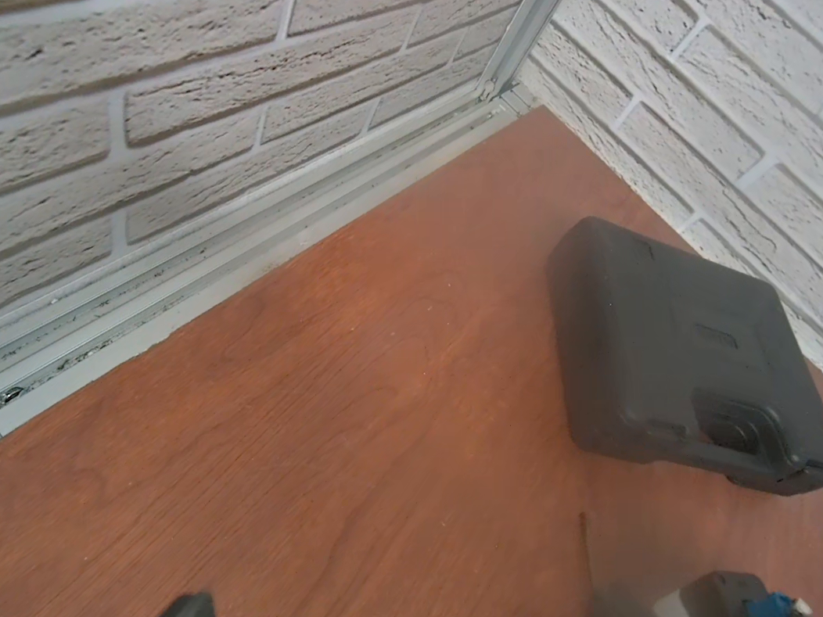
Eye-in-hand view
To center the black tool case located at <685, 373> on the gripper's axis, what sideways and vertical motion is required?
213 mm to the right; 139 mm down

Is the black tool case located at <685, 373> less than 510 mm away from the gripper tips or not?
Yep

